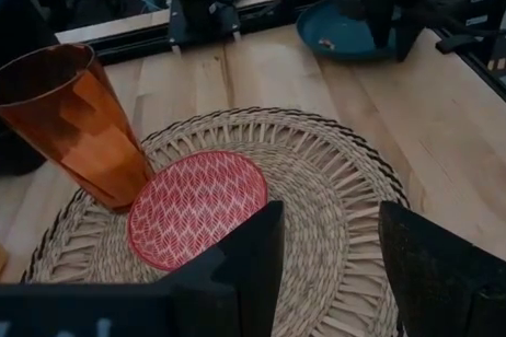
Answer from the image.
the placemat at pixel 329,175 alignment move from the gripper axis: right by 1.4 centimetres / down by 9.2 centimetres
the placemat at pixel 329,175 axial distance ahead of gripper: 25.7 centimetres
